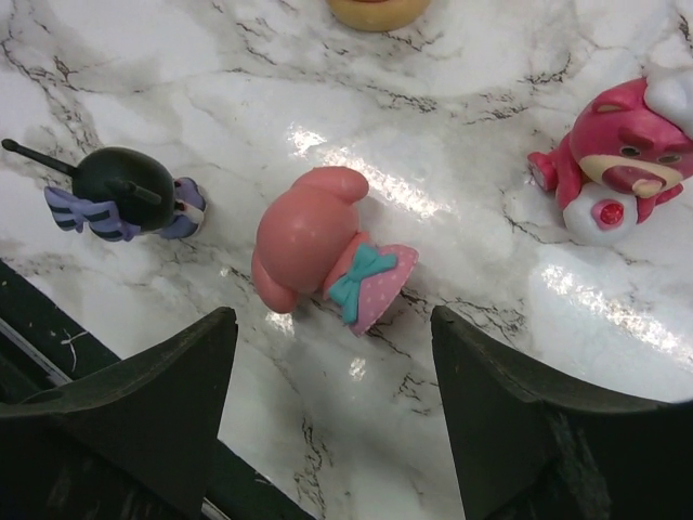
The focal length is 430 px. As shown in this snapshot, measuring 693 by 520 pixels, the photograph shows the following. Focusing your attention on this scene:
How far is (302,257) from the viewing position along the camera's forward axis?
0.149 meters

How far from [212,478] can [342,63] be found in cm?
19.4

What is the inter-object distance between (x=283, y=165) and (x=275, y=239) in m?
0.053

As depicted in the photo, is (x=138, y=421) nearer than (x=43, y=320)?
Yes

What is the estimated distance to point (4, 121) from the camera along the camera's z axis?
0.736ft

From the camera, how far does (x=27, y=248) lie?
0.710 ft

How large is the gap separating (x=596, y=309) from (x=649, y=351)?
0.077 feet

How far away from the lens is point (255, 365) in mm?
187

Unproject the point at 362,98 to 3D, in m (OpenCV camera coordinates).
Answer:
(0.006, -0.071, 0.184)

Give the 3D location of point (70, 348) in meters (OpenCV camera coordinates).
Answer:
(-0.137, 0.042, 0.207)

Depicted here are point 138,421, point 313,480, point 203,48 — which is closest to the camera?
point 138,421

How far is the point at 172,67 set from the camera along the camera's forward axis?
0.204 meters

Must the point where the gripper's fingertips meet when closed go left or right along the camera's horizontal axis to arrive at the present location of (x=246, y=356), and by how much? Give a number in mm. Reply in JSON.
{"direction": "left", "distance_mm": 40}

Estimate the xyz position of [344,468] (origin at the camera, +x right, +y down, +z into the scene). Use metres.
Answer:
(-0.002, 0.086, 0.176)

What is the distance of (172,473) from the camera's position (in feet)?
0.313

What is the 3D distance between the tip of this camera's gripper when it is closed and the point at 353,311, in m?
0.009

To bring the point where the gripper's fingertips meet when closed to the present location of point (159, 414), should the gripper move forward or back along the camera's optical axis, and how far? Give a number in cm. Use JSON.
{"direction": "back", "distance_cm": 6.0}

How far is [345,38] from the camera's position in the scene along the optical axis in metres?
0.187

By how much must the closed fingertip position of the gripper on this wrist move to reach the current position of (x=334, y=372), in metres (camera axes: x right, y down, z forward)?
(0.000, 0.027, 0.030)

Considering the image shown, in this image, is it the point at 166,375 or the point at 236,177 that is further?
the point at 236,177

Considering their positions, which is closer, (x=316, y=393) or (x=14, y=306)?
(x=316, y=393)

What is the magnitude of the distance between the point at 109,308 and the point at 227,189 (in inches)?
3.25

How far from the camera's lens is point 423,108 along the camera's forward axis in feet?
0.583

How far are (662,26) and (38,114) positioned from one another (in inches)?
11.37

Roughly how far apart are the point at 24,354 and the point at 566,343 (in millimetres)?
254

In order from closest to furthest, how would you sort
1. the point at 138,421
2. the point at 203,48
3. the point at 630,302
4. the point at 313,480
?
the point at 138,421, the point at 630,302, the point at 313,480, the point at 203,48

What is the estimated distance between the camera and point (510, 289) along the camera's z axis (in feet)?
0.546
